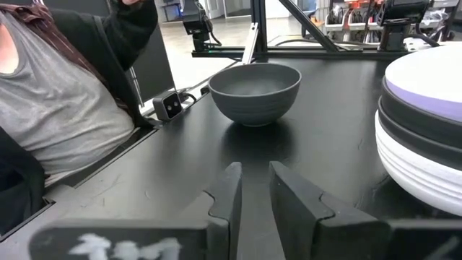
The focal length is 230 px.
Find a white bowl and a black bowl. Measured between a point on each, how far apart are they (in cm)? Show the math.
White bowl: at (427, 179), depth: about 18.2 cm
Black bowl: at (254, 89), depth: about 43.9 cm
Difference across the image: about 16.1 cm
Depth difference = 43.9 - 18.2 = 25.7 cm
Straight-line distance = sqrt(difference across the image^2 + depth difference^2) = sqrt(16.1^2 + 25.7^2) = 30.3 cm
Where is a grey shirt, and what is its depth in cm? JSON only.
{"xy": [63, 119], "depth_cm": 45.9}
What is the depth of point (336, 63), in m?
0.624
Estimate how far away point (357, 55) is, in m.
0.629
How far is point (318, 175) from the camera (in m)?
0.282
